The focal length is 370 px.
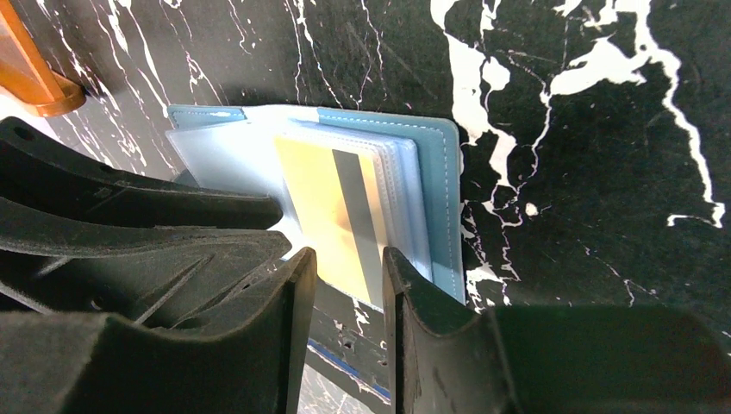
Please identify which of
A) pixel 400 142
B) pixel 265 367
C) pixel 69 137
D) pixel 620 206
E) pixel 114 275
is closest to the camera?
pixel 265 367

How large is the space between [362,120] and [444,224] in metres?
0.05

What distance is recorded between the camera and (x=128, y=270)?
0.497ft

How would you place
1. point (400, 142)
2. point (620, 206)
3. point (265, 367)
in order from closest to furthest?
point (265, 367) → point (620, 206) → point (400, 142)

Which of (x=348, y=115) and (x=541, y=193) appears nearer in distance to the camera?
(x=541, y=193)

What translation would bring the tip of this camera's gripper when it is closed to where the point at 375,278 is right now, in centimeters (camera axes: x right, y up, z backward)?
(1.2, -1.3, -2.1)

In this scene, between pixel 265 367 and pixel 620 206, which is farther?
pixel 620 206

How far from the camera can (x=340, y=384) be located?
0.35 meters

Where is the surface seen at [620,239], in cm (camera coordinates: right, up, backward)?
(7.2, -0.8, -10.4)

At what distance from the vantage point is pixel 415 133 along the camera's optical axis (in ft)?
0.40

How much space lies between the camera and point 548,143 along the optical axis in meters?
0.10

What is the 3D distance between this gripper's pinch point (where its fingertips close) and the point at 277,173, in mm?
59

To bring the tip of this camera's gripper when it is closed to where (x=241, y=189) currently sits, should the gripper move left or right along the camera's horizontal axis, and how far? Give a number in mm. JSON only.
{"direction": "left", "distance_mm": 59}

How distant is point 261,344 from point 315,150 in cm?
8.5

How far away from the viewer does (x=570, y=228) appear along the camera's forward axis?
0.368 ft

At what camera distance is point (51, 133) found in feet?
1.66

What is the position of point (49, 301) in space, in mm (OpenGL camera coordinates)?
(-115, -33, -135)

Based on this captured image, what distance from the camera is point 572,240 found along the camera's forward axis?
0.11 m

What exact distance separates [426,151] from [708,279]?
8.3 cm

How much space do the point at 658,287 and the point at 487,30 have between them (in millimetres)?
87

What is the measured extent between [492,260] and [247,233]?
4.15 inches

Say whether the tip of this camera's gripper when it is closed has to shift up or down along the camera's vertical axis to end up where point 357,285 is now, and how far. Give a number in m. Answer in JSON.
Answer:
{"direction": "down", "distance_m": 0.019}

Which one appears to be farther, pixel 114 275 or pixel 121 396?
pixel 114 275

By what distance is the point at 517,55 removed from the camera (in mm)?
94

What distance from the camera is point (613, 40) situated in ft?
0.26

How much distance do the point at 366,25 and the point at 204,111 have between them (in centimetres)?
12.1

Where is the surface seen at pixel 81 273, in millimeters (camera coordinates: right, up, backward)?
(-112, -25, -145)
